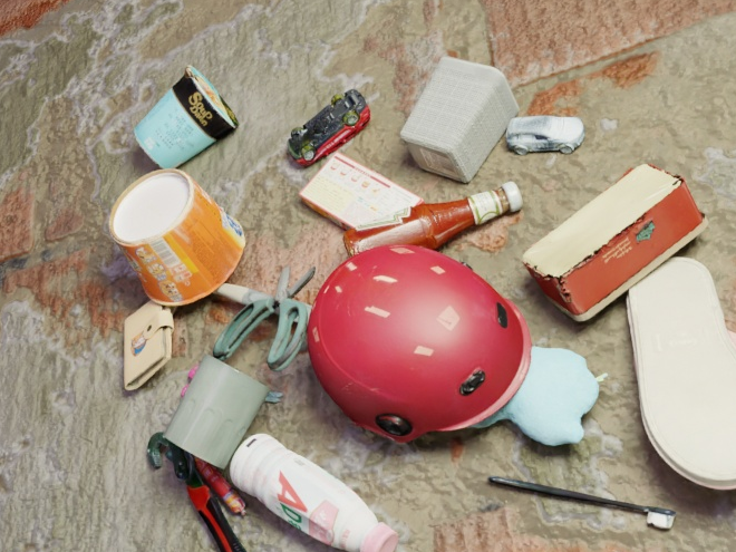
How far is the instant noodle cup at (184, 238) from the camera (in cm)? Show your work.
Opposite edges: (123, 191), (220, 287)
Physical span parallel to the image plane ≈ 17.0 cm
Span in pixels = √((220 - 123)² + (287 - 191)²) = 136 px
Focal length ≈ 1020 px
Distance from the camera = focal length · physical span / span in pixels = 1020 · 17.0 / 136 = 127.5 cm
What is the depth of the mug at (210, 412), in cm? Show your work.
Opposite edges: (237, 369), (192, 455)
Physical span parallel to the image plane ≈ 10.8 cm
Span in pixels = √((237 - 192)² + (455 - 369)²) = 97 px
Distance from the camera = focal length · physical span / span in pixels = 1020 · 10.8 / 97 = 113.6 cm
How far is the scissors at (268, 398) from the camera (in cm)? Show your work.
Opposite edges: (183, 385), (283, 393)
Physical span parallel to the image plane ≈ 12.0 cm
Span in pixels = √((283 - 183)² + (393 - 385)²) = 100 px
Distance from the camera = focal length · physical span / span in pixels = 1020 · 12.0 / 100 = 122.4 cm
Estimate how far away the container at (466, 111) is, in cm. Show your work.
Opposite edges: (489, 65), (430, 172)
Physical span parallel to the image plane ≈ 14.6 cm
Span in pixels = √((489 - 430)² + (172 - 65)²) = 122 px
Distance from the camera = focal length · physical span / span in pixels = 1020 · 14.6 / 122 = 122.1 cm
